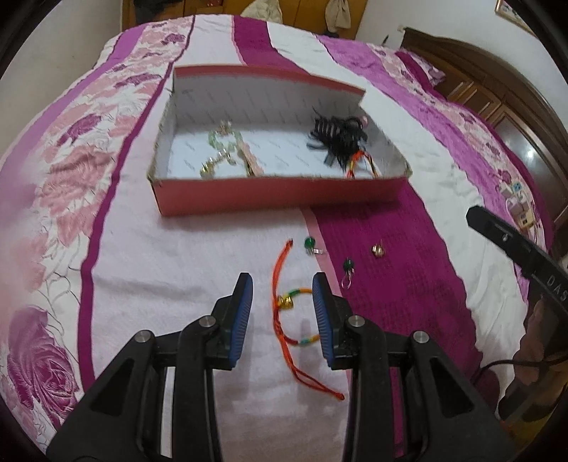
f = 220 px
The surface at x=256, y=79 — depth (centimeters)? 22.9 cm
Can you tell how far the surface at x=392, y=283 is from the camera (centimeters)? 18.1 cm
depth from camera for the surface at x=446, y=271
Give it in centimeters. 20.2 cm
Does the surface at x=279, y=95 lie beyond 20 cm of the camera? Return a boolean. True
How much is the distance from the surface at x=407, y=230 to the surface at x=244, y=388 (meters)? 0.231 m
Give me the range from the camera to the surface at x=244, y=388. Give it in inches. 4.5 in
